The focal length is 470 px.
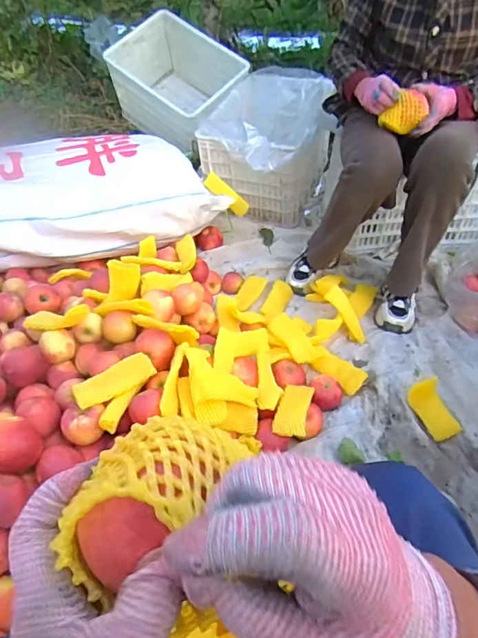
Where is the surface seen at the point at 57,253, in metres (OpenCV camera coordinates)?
(-0.496, -0.180, 1.286)

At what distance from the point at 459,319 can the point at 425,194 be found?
416 mm

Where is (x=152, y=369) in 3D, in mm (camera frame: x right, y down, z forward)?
(-171, 100, 927)

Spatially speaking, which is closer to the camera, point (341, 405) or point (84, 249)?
point (341, 405)

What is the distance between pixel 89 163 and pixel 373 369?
0.994m

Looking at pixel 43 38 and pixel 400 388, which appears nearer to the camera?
pixel 400 388

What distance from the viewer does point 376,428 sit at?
1.030 meters

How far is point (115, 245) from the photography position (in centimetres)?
132.2

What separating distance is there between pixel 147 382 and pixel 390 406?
554 millimetres

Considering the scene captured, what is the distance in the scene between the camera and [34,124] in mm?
2010

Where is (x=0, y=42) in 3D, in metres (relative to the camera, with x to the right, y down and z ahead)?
(-1.099, -1.274, 2.165)

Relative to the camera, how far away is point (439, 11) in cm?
105.7

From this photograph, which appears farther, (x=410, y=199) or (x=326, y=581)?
(x=410, y=199)

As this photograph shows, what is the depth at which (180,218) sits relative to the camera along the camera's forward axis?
4.420 feet

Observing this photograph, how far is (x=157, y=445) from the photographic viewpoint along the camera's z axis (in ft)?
0.762

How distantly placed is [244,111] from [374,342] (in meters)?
0.901

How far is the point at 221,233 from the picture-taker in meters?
1.513

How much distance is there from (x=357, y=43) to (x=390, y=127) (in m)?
0.271

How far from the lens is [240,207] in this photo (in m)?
1.455

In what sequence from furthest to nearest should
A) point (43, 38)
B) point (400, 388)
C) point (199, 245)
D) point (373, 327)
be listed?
1. point (43, 38)
2. point (199, 245)
3. point (373, 327)
4. point (400, 388)

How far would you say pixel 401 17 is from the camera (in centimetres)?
109.8

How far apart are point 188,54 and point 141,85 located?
0.317 m

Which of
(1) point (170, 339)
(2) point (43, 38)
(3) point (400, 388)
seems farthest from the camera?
(2) point (43, 38)
